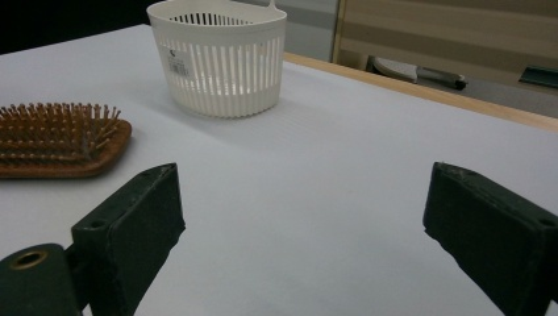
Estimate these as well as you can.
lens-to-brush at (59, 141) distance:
23 centimetres
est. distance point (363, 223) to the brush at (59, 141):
25 centimetres
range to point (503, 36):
109 centimetres
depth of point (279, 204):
22 centimetres
